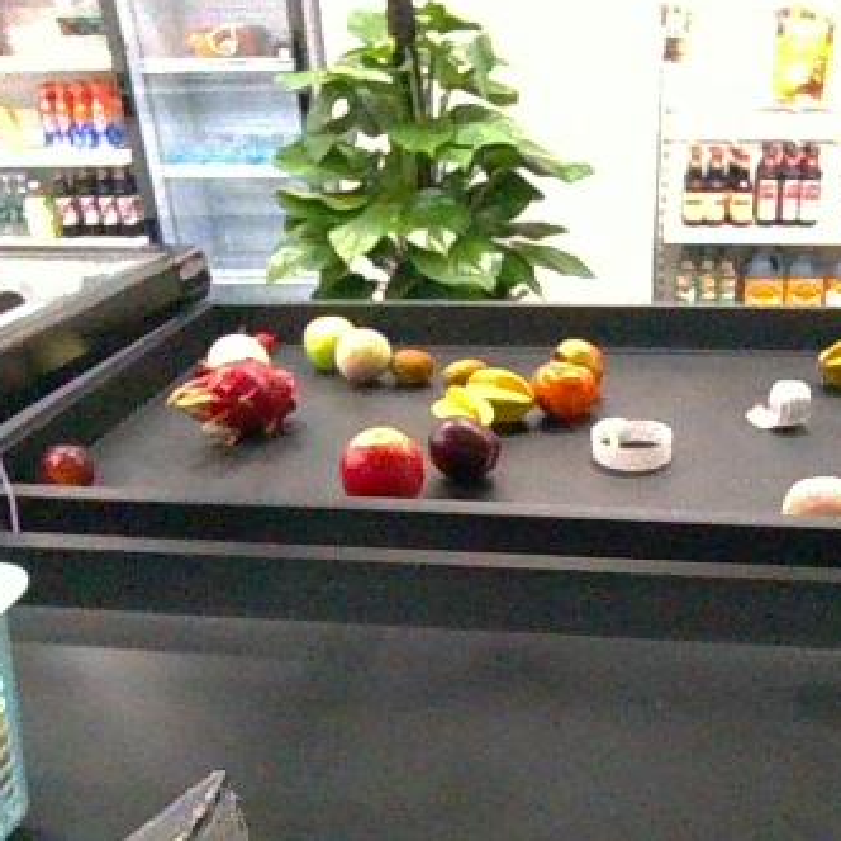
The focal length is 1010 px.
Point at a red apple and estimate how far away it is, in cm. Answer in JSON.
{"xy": [383, 464], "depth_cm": 110.3}
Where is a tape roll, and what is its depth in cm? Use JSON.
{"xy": [626, 444], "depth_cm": 122.6}
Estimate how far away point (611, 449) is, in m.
1.215
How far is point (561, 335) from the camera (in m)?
1.591
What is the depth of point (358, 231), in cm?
223.1
